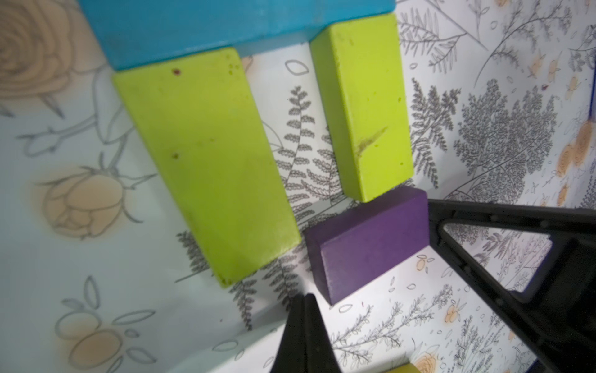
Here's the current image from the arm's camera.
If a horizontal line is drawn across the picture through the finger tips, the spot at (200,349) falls below it.
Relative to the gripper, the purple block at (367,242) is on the right.
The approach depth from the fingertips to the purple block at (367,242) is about 0.6 centimeters.
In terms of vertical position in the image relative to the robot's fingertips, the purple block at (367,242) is further up.
